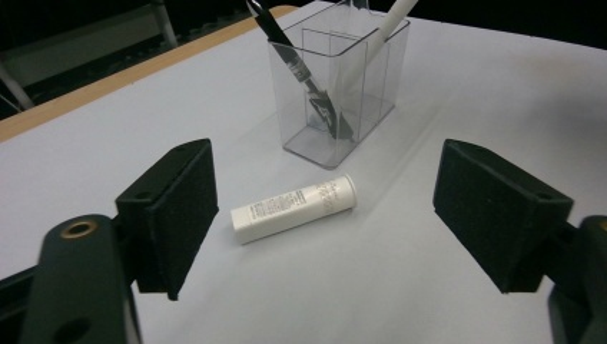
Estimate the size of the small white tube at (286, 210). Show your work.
Physical size ~ 8.6 cm
Edges: (235, 227), (354, 189)
Size in the image = sqrt((354 - 235)**2 + (227 - 189)**2) = 125 px
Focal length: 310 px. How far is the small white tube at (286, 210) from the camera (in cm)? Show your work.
Distance from the camera = focal length * physical size / size in the image = 310 * 8.6 / 125 = 21.3 cm
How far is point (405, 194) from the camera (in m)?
0.24
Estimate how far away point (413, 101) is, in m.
0.34
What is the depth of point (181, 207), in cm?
8.1
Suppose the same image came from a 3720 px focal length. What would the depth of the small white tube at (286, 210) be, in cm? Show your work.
Distance from the camera = focal length * physical size / size in the image = 3720 * 8.6 / 125 = 255.9 cm
